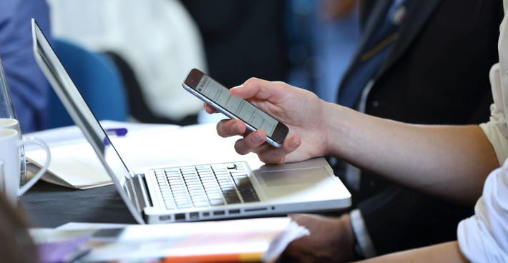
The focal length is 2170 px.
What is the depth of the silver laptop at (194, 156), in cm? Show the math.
Edges: (34, 50), (351, 205)
Actual span ≈ 38.2 cm
Apparent span = sqrt((351 - 34)^2 + (205 - 50)^2) = 353 px
Distance from the camera = focal length * actual span / apparent span = 2170 * 38.2 / 353 = 234.8 cm
